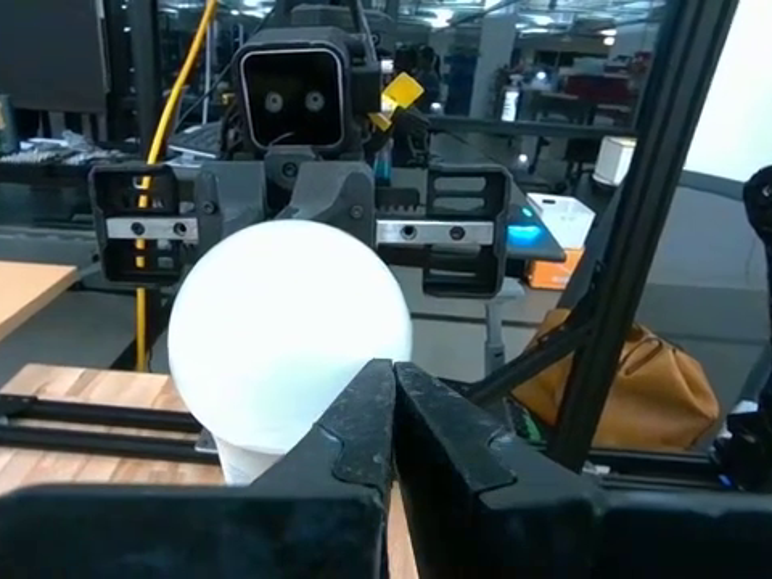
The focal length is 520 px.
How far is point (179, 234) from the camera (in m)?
0.231
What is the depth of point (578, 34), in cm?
344.4
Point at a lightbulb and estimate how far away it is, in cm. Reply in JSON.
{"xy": [288, 307], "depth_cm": 12.3}
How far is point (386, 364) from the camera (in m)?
0.102
